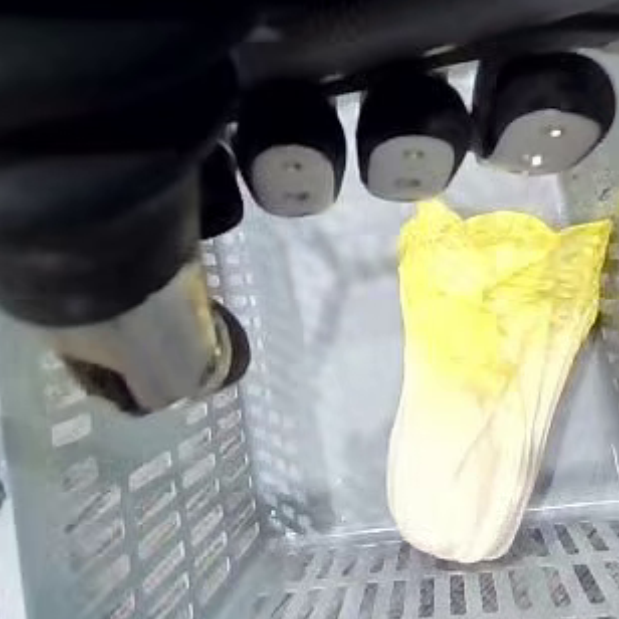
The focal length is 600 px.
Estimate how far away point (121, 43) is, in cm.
5.3
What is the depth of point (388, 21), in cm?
7.8
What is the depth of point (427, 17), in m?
0.076
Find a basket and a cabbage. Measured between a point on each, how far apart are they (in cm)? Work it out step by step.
Basket: pixel (93, 527), depth ≈ 23.0 cm
Cabbage: pixel (483, 362), depth ≈ 30.5 cm
Gap in the image plane ≈ 17.9 cm
Depth gap = 30.5 - 23.0 = 7.5 cm
Straight-line distance = √(gap in the image plane² + depth gap²) = √(17.9² + 7.5²) = 19.4 cm
